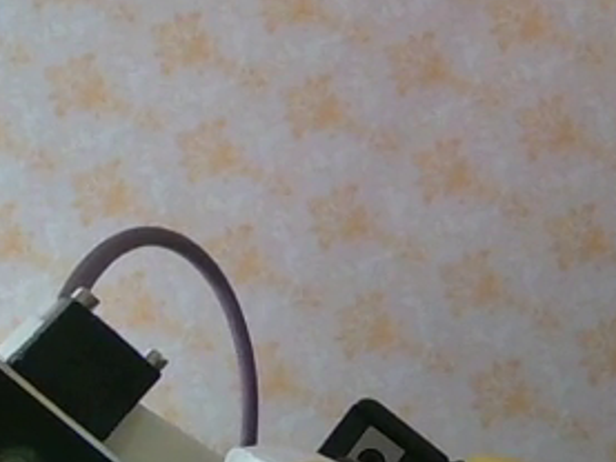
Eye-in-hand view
Input: i need the depth for the surface at x=265, y=345
Round it.
Output: Close to 73 cm.
Input: If you stretched a string from the surface at x=156, y=258 straight to the surface at x=390, y=300, how long would it be? Round it.
Output: Best guess: 20 cm.
Input: Find the distance between the surface at x=563, y=76 and the surface at x=441, y=440. Round it.
Output: My estimate is 32 cm.
Input: In the actual world, the surface at x=247, y=189 is how far from the surface at x=265, y=345? Round it.
Output: About 13 cm apart.
Input: From this vantage point, how far off is the surface at x=563, y=76? Round it.
Output: Approximately 70 cm.
Input: How far away does the surface at x=247, y=189 sit from the point where this was shot? Round it.
Output: The camera is 73 cm from the surface at x=247, y=189.
Input: How far into the scene is the surface at x=390, y=300, counting from the camera? Round it.
Output: It's roughly 72 cm from the lens.
